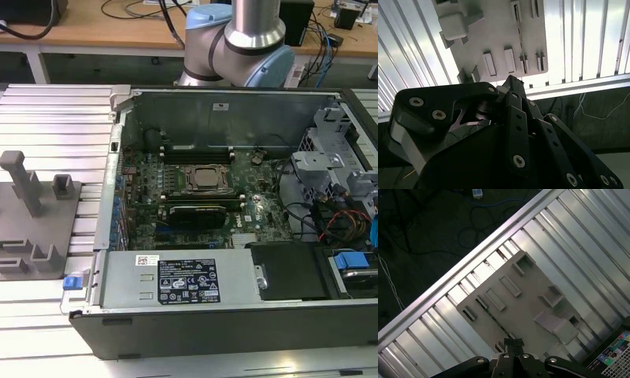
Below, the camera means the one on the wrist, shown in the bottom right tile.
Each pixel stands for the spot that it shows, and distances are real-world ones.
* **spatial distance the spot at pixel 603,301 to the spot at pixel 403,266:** 1.309 meters
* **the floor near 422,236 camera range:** 1.191 meters
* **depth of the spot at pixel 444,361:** 0.358 meters
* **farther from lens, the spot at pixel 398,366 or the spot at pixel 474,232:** The spot at pixel 474,232
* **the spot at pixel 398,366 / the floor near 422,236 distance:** 1.084 meters
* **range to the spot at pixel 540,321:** 0.319 meters
